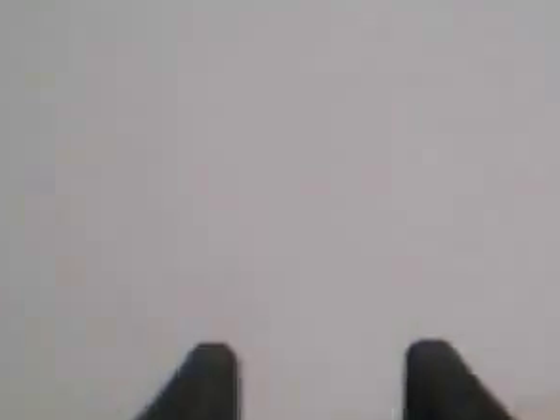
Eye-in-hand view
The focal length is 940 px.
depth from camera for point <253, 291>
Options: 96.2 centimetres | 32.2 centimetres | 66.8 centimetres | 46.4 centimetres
66.8 centimetres
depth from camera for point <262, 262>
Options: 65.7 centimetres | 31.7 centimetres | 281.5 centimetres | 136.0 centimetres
65.7 centimetres
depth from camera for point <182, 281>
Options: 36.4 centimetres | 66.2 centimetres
66.2 centimetres
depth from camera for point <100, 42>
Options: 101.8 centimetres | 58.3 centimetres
58.3 centimetres
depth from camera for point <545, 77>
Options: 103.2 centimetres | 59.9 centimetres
59.9 centimetres
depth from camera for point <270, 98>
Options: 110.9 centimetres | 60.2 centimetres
60.2 centimetres
